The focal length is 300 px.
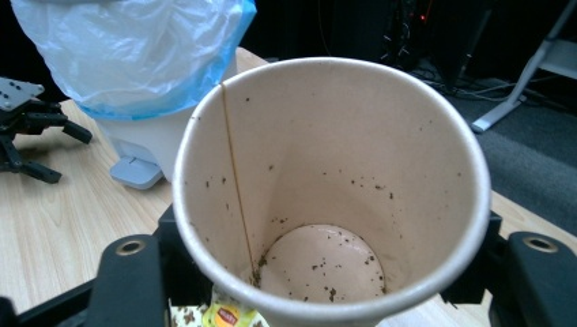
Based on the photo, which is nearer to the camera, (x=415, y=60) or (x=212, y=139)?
(x=212, y=139)

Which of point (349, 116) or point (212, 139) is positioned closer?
point (212, 139)

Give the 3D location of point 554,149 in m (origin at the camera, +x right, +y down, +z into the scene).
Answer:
(1.306, -0.069, 1.438)

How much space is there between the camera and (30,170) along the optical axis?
396 millimetres

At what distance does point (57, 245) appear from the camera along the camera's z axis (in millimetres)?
349

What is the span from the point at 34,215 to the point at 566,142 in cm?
205.3

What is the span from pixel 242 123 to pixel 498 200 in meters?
0.425

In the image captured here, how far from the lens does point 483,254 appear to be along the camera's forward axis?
71 millimetres

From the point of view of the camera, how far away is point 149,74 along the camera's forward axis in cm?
28.1

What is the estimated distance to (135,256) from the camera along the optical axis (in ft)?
0.210

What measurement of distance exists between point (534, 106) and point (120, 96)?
2133 mm

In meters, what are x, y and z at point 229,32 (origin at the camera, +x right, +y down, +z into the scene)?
(-0.060, -0.134, 0.302)

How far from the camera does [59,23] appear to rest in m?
0.256

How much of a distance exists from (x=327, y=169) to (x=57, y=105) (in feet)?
1.694

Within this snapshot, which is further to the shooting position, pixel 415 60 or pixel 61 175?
pixel 415 60

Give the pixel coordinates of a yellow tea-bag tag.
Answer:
[227, 318]

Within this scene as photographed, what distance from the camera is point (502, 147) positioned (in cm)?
145.2

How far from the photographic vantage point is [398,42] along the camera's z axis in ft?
5.897

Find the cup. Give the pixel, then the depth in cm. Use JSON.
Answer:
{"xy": [327, 205], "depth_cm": 16.0}
